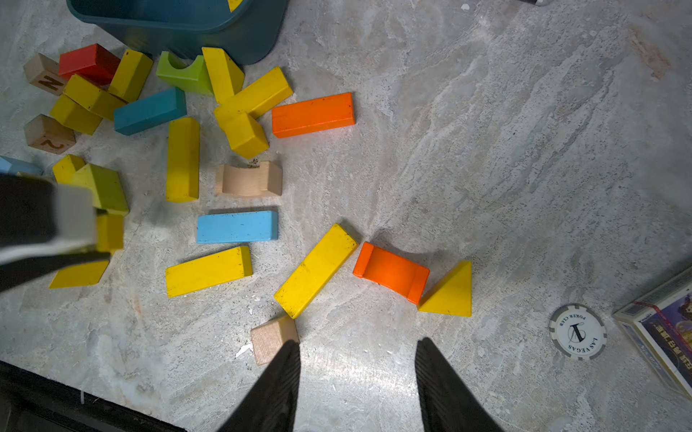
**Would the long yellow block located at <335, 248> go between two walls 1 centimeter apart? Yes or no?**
no

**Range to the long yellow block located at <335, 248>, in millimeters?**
around 235 millimeters

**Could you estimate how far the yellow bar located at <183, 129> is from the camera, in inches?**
around 11 inches

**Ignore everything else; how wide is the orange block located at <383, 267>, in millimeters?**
around 29 millimeters

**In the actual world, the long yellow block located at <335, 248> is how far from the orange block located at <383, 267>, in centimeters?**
around 5 centimeters

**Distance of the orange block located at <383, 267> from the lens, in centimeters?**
around 22 centimeters

